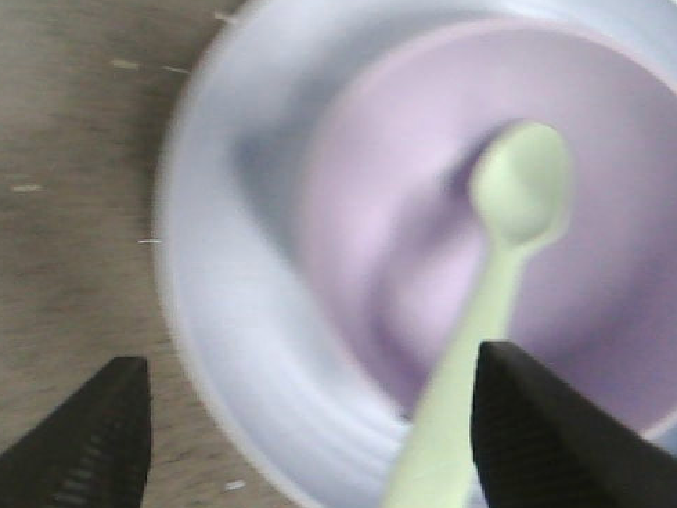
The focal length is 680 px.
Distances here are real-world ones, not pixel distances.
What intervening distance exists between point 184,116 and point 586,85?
140mm

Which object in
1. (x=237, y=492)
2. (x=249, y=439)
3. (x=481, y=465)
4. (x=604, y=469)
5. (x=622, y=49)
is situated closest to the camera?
(x=604, y=469)

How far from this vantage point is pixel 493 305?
0.228m

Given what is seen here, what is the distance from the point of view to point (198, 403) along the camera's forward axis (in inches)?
10.52

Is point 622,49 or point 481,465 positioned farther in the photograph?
point 622,49

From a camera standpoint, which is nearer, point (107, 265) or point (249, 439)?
point (249, 439)

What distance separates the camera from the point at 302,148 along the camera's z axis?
26.6 cm

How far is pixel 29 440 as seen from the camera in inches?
3.43

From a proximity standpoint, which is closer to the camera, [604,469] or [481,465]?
[604,469]

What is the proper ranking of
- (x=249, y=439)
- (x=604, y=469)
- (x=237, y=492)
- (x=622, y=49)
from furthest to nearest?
(x=237, y=492) > (x=249, y=439) > (x=622, y=49) > (x=604, y=469)

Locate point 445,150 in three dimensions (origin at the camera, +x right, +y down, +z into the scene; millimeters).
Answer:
(40, -39, 260)

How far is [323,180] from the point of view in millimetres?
231

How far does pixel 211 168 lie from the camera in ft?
0.837

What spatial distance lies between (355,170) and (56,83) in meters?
0.131

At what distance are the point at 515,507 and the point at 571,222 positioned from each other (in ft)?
0.569

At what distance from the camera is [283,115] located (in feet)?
0.864

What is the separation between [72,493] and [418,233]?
0.193 metres

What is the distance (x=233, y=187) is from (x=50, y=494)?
0.627 feet

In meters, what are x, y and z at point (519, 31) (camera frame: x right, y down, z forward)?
(0.057, -0.070, 0.215)

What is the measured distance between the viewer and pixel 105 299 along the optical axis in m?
0.270

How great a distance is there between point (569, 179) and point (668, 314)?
5.8 centimetres

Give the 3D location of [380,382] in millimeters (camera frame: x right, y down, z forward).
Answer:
(13, 41, 221)

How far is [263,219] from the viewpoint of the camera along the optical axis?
0.863 ft
